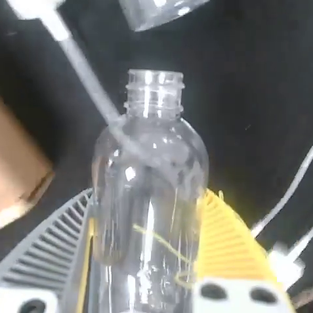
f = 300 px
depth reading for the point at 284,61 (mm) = 176
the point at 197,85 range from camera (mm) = 178
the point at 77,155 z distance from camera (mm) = 188
